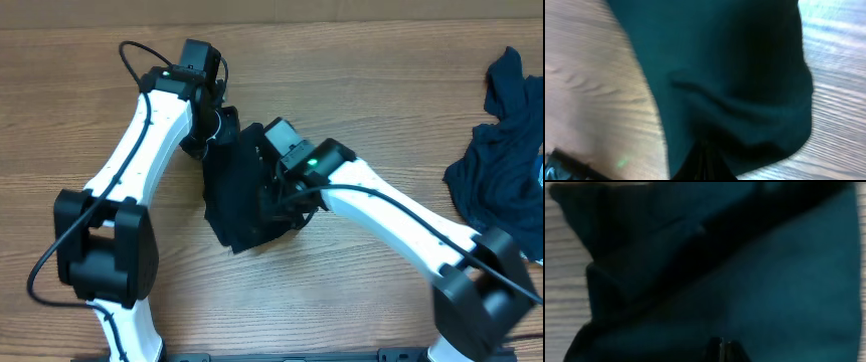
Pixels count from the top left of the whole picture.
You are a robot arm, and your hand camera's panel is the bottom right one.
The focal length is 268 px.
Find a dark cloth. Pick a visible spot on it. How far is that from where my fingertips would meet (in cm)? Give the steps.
Where the fingertips would meet: pixel (723, 350), depth ≈ 9.5 cm
Dark cloth: pixel (792, 272), depth ≈ 19.9 cm
Ahead = object depth - fingertip depth = 19.9 - 9.5 = 10.4 cm
Right of the fingertips ≈ 5.0 cm
Down from the fingertips ≈ -2.2 cm
Straight-line distance = √(ahead² + right² + down²) = √(10.4² + 5.0² + (-2.2)²) = 11.7 cm
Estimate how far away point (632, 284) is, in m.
0.175
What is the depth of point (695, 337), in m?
0.194
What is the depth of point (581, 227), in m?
0.159
